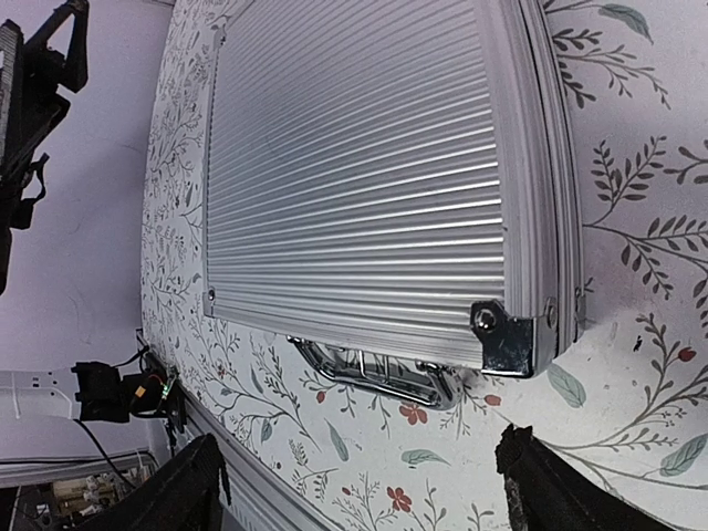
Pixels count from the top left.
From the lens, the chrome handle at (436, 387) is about 160 mm away.
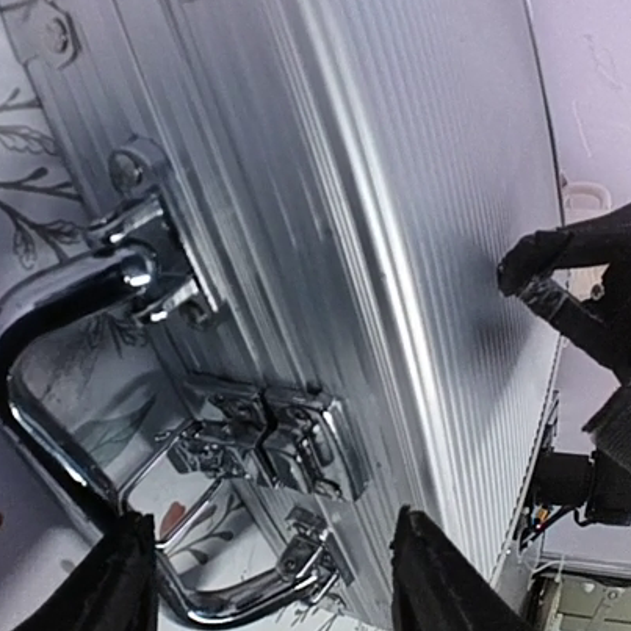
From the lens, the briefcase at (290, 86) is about 65 mm away.
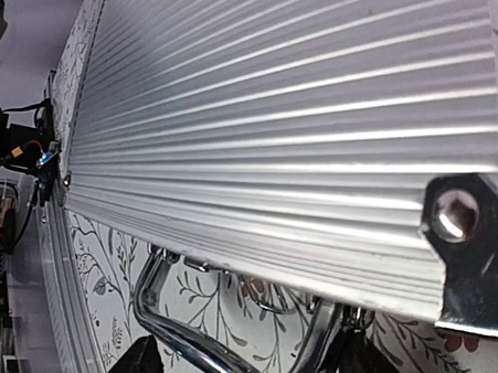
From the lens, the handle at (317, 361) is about 83 mm away.
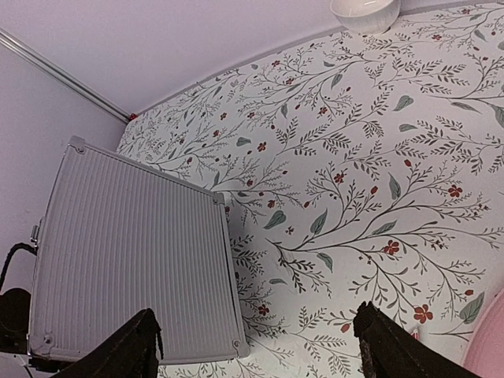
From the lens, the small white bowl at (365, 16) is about 312 mm away.
